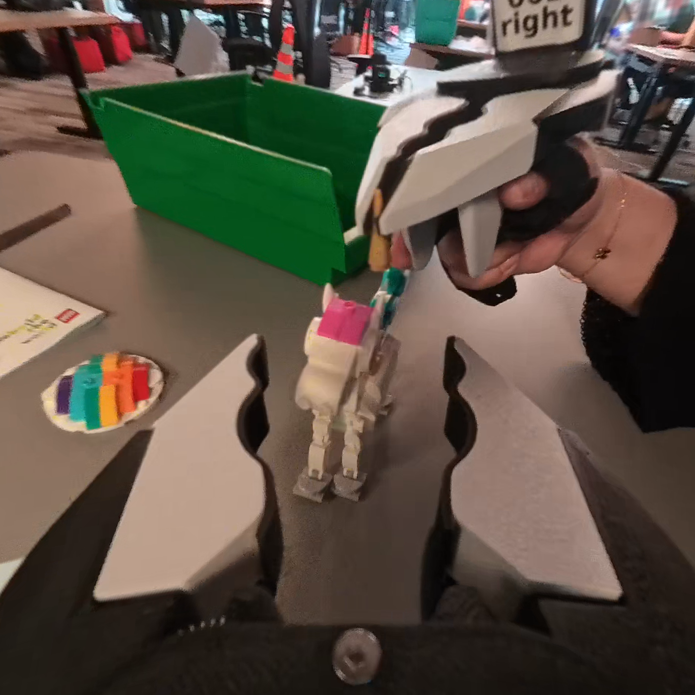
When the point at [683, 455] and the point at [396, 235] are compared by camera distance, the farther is the point at [683, 455].
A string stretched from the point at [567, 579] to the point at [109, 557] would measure 3 in.
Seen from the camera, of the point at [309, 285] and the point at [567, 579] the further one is the point at [309, 285].
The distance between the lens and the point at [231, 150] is 13 in.
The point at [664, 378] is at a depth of 10 in.
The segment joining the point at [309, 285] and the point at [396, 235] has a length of 8 in.
